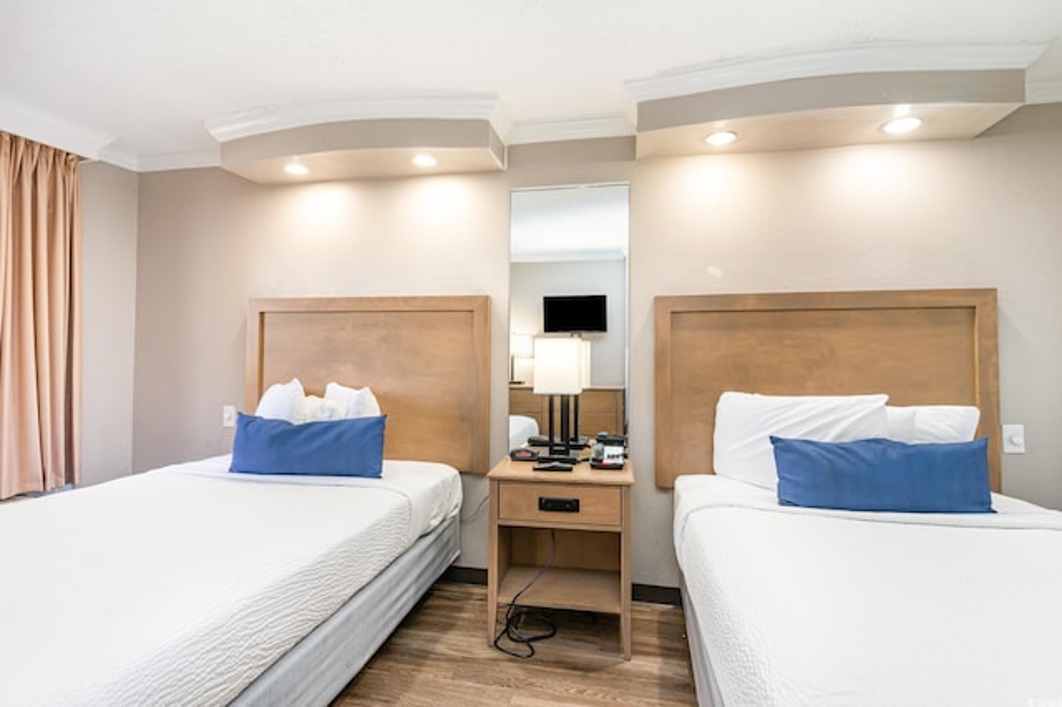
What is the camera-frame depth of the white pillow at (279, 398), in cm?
256.9
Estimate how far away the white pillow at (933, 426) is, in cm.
206.1
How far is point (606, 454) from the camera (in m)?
2.416
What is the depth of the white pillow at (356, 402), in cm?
263.9
